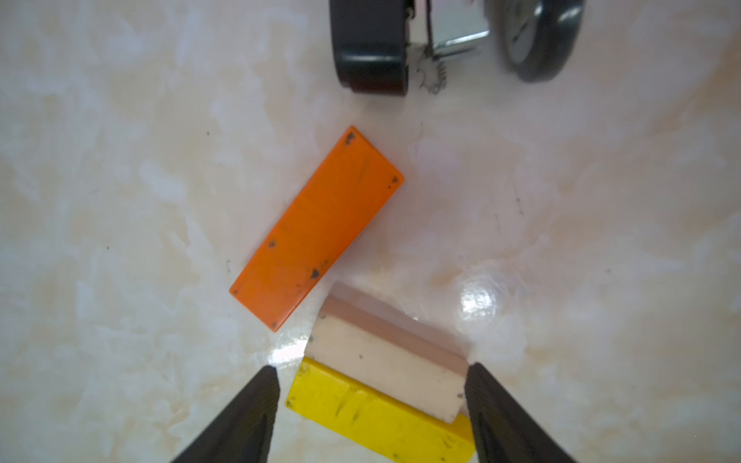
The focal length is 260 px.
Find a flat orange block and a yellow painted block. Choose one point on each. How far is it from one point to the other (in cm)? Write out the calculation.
Flat orange block: pixel (317, 228), depth ≈ 10.9 cm
Yellow painted block: pixel (372, 416), depth ≈ 12.1 cm
Gap across the image ≈ 8.5 cm
Depth gap = 12.1 − 10.9 = 1.2 cm
Straight-line distance = √(gap across the image² + depth gap²) = √(8.5² + 1.2²) = 8.6 cm
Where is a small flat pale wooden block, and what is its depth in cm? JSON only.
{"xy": [386, 367], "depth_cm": 11.7}
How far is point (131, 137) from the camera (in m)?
0.125
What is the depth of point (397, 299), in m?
0.124
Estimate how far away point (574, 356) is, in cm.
12.1
